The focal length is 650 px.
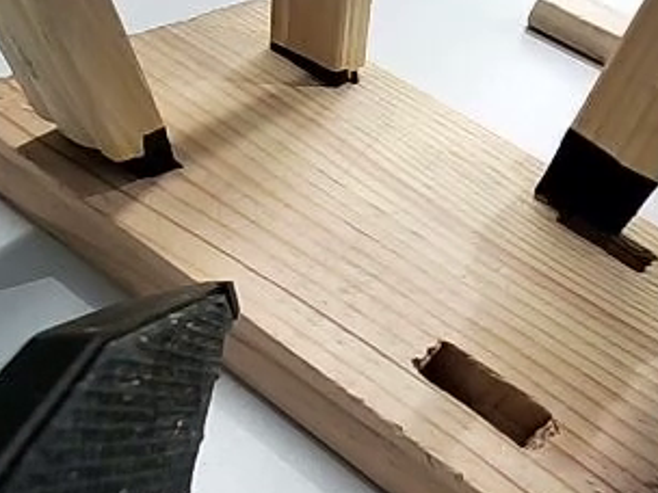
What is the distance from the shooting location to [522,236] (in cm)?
20.1

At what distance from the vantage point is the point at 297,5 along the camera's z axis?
248 mm

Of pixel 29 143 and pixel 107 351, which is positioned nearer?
pixel 107 351

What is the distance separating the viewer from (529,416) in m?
0.15

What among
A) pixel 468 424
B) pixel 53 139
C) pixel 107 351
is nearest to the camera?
pixel 107 351

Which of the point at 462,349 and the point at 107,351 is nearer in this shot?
the point at 107,351

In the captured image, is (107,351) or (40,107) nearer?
(107,351)

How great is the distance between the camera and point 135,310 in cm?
8.5

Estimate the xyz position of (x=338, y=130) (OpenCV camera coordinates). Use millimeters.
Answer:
(4, -40, 230)

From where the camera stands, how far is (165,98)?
0.744 ft

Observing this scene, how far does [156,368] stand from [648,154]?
0.533ft

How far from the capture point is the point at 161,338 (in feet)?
0.27

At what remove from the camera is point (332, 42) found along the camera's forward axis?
24.6 cm

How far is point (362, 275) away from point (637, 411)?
7.9cm

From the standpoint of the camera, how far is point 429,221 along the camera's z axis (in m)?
0.20

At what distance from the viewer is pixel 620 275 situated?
193 millimetres

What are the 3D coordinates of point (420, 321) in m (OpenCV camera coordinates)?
(0.024, 0.019, 0.168)

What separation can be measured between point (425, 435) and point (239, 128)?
0.12 meters

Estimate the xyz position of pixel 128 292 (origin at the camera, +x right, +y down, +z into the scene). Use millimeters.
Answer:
(-55, 13, 195)

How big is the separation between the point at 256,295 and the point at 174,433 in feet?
0.27

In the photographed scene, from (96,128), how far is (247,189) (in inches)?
1.65

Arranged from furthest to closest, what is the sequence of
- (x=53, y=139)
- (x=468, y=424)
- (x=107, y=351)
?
(x=53, y=139), (x=468, y=424), (x=107, y=351)

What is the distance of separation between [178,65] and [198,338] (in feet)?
0.56
